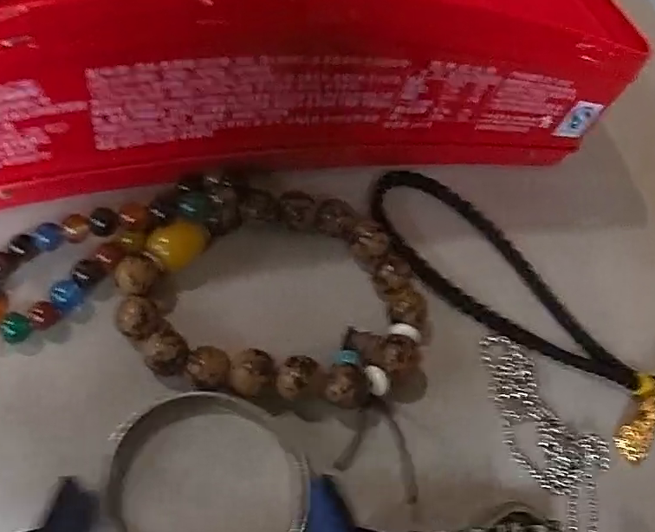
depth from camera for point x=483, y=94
About 15.5 cm from the camera.
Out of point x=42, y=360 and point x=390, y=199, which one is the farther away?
Looks like point x=390, y=199.
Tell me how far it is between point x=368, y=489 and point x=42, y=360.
I get 8.8 cm.
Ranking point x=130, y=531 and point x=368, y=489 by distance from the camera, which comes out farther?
Point x=368, y=489 sits farther back.
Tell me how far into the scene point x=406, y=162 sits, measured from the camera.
Approximately 17.8 cm.
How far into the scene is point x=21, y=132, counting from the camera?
Around 11.0 cm.
